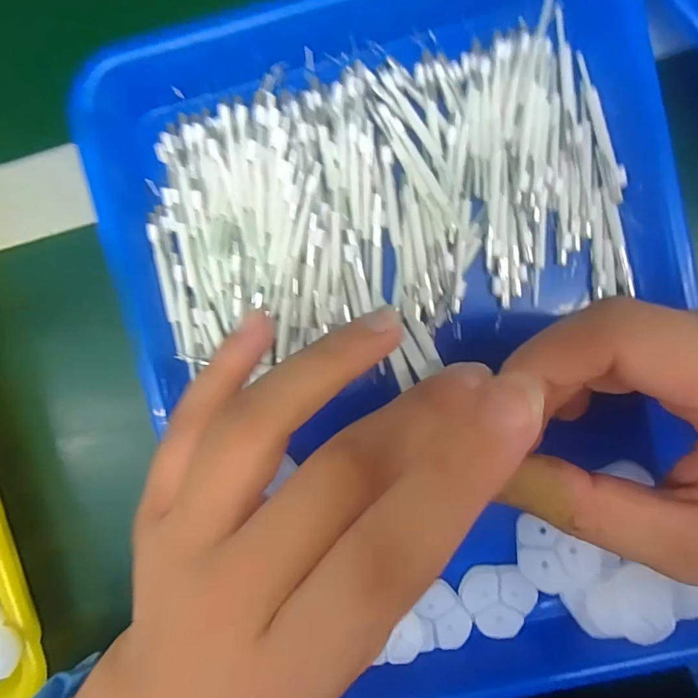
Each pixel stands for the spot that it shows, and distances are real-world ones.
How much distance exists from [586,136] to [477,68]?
0.059 meters

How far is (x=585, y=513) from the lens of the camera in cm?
13.6

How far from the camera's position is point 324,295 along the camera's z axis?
222 mm

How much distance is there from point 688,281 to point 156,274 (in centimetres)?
24.0

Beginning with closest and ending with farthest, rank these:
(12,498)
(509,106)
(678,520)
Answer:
(678,520) → (509,106) → (12,498)

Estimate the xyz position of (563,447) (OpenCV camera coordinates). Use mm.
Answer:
(91, 41, 194)

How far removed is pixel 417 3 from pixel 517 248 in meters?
0.126

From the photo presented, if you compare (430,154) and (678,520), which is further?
(430,154)

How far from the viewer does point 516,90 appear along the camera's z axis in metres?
0.212

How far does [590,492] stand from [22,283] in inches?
11.25

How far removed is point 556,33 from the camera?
21.4 centimetres

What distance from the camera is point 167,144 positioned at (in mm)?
224

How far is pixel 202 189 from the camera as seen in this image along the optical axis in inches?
8.68

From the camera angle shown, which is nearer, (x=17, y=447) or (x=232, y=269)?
(x=232, y=269)

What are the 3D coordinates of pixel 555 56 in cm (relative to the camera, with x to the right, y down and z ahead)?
(9.6, -13.6, 21.5)

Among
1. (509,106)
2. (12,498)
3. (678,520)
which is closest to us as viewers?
(678,520)

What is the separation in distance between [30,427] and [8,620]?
9.4cm

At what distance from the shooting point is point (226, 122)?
0.701ft

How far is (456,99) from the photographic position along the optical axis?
216mm

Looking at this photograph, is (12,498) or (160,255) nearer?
(160,255)

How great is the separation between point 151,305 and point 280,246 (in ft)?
0.217

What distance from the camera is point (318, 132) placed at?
21.9 cm

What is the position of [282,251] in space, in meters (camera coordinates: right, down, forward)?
(-0.031, -0.046, 0.220)
